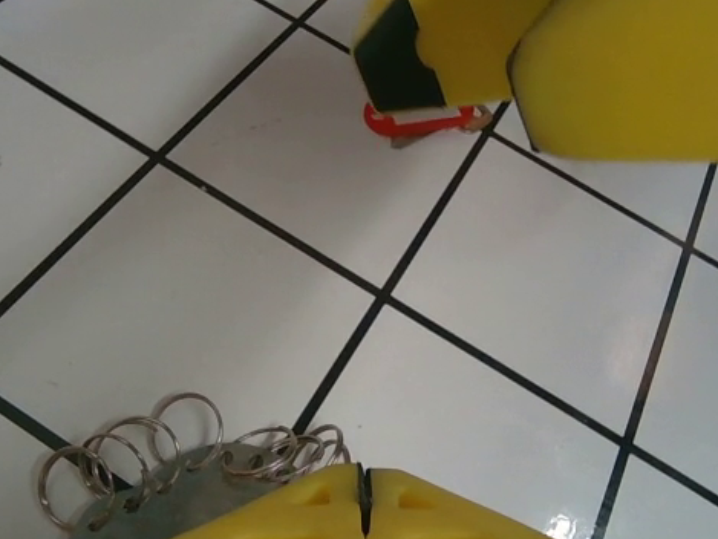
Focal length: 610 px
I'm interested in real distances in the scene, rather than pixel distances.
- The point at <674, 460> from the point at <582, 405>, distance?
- 0.037m
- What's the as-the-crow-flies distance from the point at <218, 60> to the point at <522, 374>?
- 0.178m
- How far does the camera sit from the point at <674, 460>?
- 0.212m
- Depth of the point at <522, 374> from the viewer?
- 0.217m
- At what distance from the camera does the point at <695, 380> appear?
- 0.230m
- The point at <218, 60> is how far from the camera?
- 0.258m
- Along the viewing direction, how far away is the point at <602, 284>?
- 0.243m
